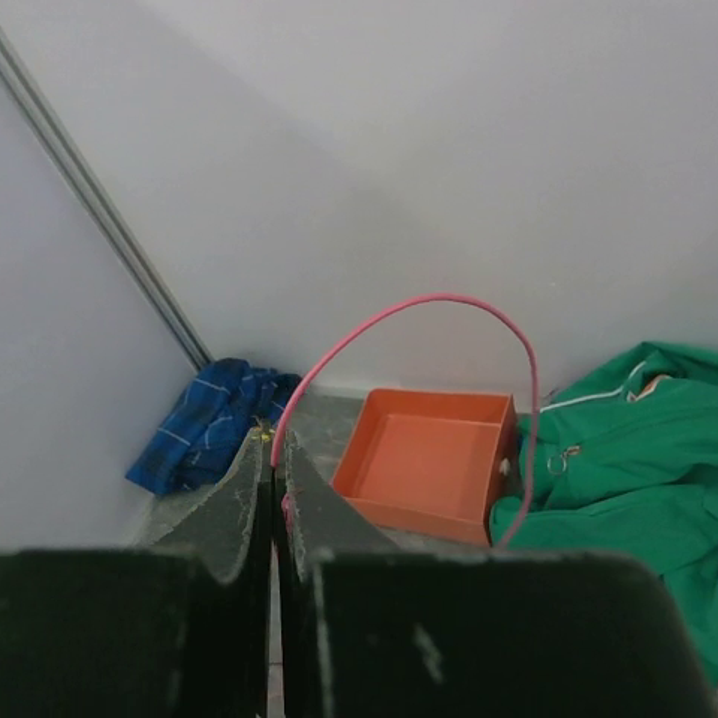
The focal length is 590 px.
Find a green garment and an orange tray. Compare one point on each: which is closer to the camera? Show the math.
Green garment: at (649, 467), depth ≈ 53.8 cm
Orange tray: at (421, 470), depth ≈ 78.1 cm
Compare the depths: 53.8 < 78.1
Closer to the camera: green garment
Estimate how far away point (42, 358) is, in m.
0.83
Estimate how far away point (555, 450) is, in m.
0.61
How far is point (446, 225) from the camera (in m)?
0.66
